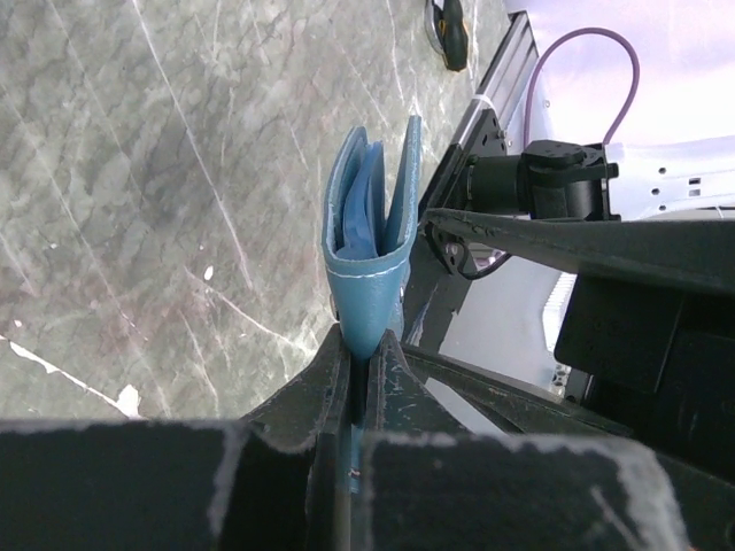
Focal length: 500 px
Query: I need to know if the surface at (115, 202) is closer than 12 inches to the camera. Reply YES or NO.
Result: YES
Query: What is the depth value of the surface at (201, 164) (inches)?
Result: 11.2
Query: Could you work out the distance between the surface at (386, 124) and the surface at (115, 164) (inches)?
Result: 9.3
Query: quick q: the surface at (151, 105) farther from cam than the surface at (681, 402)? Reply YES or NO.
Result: YES
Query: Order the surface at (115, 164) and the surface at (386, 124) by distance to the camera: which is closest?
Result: surface at (115, 164)
